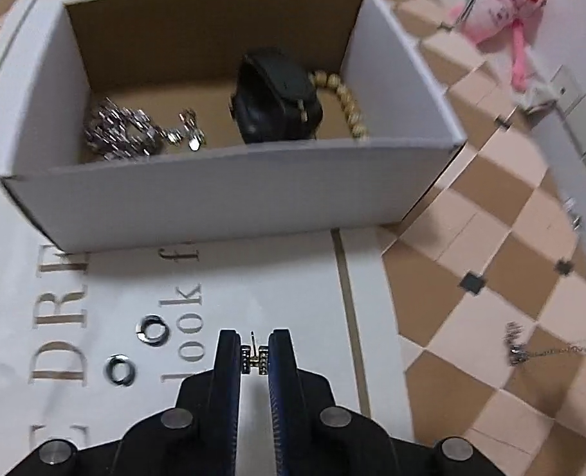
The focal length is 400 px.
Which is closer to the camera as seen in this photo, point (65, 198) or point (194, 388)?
point (194, 388)

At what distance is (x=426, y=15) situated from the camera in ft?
1.060

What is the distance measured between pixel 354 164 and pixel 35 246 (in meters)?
0.158

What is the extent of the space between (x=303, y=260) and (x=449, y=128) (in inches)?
3.62

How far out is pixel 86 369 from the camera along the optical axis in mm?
150

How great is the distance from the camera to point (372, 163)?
0.151 m

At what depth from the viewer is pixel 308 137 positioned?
190mm

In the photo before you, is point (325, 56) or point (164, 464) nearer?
point (164, 464)

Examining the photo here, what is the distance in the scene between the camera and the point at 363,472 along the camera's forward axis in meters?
0.063

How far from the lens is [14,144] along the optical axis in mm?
115

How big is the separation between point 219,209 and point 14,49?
242 millimetres

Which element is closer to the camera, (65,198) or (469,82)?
(65,198)

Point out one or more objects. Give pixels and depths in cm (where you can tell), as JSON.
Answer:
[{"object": "white box", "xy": [222, 200], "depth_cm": 15.5}, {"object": "table", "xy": [473, 213], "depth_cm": 22.4}, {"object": "small studded earring", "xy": [256, 359]}]

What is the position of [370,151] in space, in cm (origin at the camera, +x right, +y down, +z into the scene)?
(2.9, -3.2, 14.3)

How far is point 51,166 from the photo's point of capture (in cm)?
15.2

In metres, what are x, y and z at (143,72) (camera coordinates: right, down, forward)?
(-0.090, -0.103, 0.216)

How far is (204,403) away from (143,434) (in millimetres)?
20

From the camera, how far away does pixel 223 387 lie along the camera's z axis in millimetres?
91
